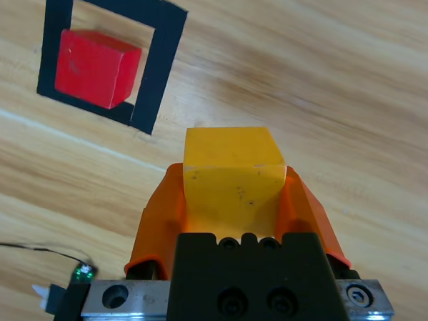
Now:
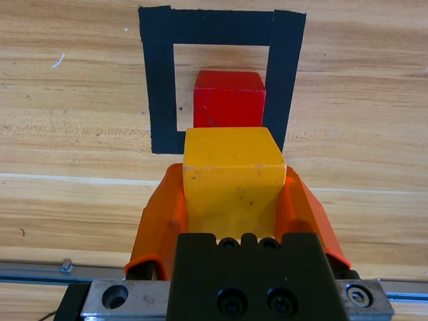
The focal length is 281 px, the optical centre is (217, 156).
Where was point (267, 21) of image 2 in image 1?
[156, 6]
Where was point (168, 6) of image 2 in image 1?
out of view
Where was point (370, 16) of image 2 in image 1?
[238, 31]
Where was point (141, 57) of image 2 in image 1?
out of view
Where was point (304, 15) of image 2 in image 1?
[186, 12]
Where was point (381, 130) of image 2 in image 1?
hidden
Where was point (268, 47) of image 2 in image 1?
[153, 29]
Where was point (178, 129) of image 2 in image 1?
hidden
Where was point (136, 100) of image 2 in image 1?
[31, 37]
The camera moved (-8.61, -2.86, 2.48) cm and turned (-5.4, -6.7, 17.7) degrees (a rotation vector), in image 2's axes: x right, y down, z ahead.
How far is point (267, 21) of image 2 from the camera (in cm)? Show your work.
Same point in image 1: (156, 6)
Lens distortion: small
Corrected for the turn = (156, 6) rotated by (5.4, 6.7, -17.7) degrees = (139, -3)
Shift in x = 139 - 267 = -128 px
Pixels from centre = 139 - 217 = -78 px
Depth = (focal length * move right - pixels from centre * move ahead) / shift = (281 * (-8.61) - (-78) * 2.48) / (-128) = (-2419.41 - (-193.44)) / (-128) = -2225.97 / (-128) = 17.4 cm
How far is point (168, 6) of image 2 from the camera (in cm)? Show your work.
Same point in image 1: out of view, so can't triangulate
Depth ~ 16.9 cm
